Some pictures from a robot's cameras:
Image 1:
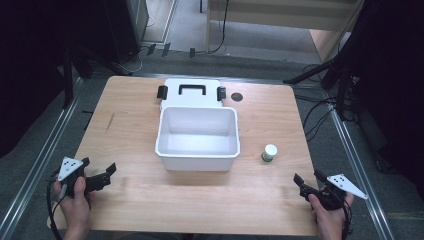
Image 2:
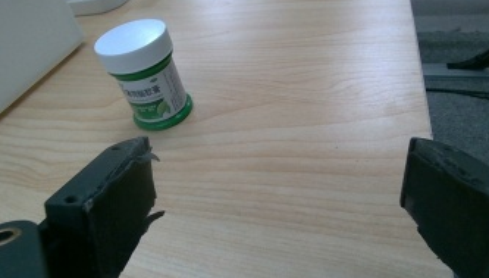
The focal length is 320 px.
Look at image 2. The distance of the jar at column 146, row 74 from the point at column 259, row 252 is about 10.8 centimetres.
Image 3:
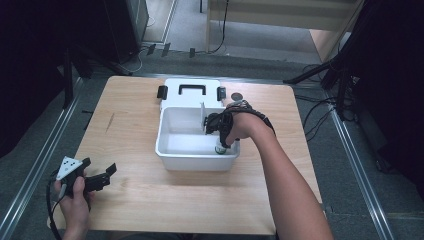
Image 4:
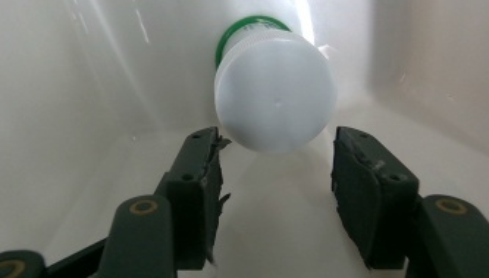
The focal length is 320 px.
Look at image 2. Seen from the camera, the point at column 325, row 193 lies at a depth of 14.3 centimetres.
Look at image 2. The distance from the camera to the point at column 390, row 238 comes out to 12.2 centimetres.
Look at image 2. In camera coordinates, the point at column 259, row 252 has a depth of 12.9 centimetres.
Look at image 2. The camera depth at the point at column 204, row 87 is 22.2 centimetres.
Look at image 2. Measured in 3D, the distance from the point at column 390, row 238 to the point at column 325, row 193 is 3.2 centimetres.
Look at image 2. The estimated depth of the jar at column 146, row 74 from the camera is 17.2 centimetres.
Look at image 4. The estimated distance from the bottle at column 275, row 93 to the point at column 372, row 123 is 8.6 centimetres.
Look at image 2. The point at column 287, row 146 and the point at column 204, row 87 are 8.3 centimetres apart.
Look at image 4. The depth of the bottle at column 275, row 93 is 8.6 centimetres.
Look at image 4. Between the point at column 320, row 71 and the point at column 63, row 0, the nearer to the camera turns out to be the point at column 320, row 71.
